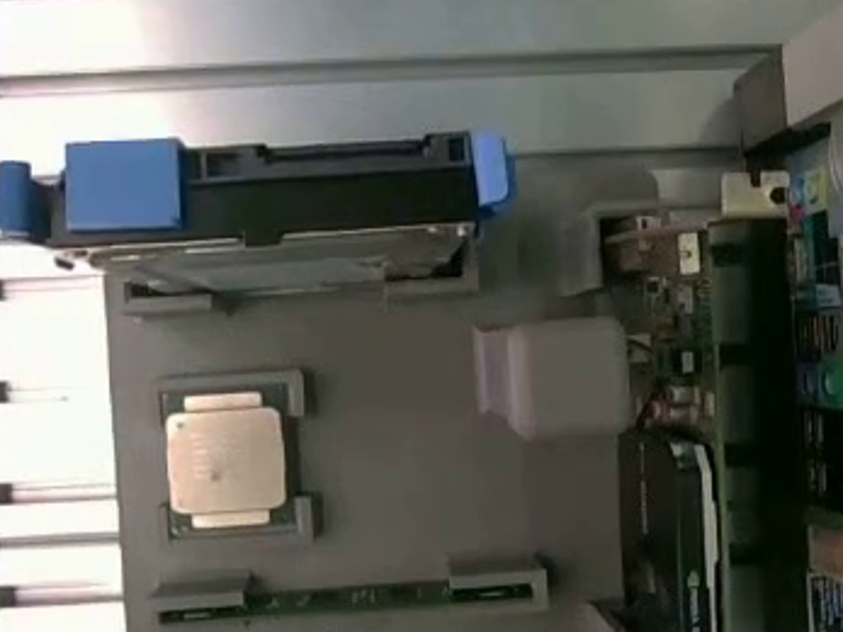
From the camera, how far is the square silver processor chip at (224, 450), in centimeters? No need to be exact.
35 cm
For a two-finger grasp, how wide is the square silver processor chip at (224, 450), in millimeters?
43 mm
